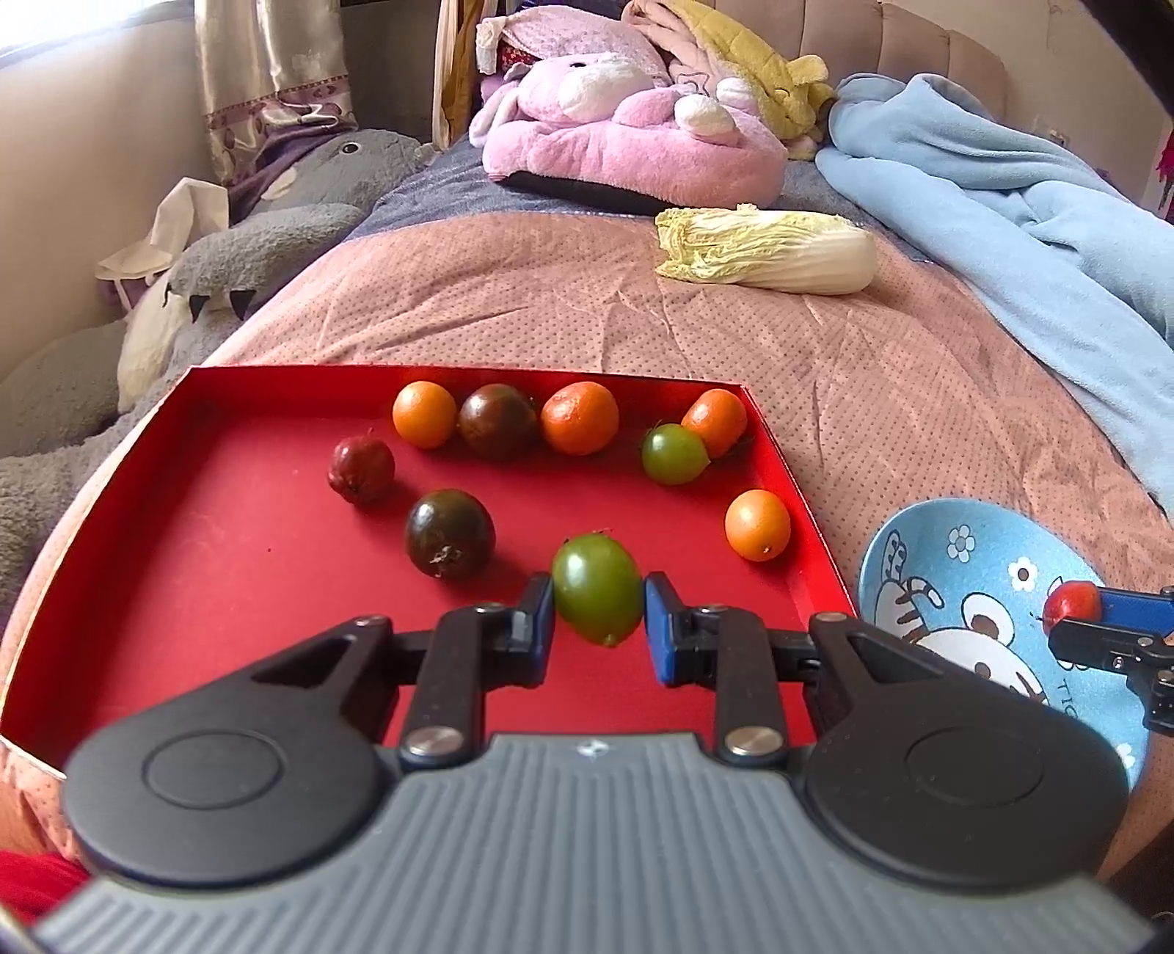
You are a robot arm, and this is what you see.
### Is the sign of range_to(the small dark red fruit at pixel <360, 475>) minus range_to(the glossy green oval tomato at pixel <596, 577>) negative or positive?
positive

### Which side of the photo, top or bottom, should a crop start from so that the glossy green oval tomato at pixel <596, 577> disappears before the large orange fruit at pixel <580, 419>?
bottom

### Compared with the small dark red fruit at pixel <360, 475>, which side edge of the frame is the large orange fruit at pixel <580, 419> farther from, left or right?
left

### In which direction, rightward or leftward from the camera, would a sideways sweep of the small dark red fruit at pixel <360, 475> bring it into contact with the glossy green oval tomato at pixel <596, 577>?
rightward

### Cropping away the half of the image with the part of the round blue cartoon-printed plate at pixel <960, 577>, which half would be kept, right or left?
left

